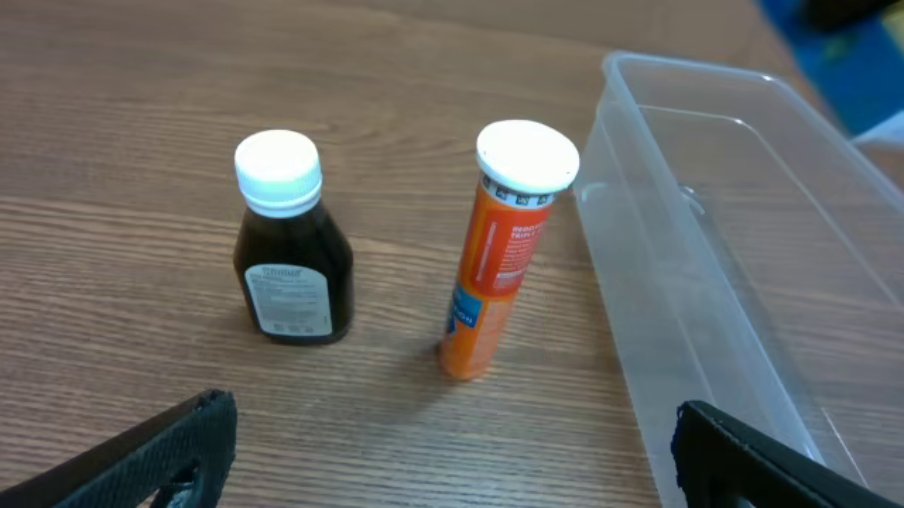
> Pushing a blind up over this picture from the bottom, which disappears first: the brown bottle at column 293, row 251 or the white cap at column 277, row 160?
the brown bottle
> Which image half, left or right, should the arm drop a lid in so it shares a side with the brown bottle at column 293, row 251?
left
> Would turning the camera left reduce the error in centring the brown bottle at column 293, row 251?
yes
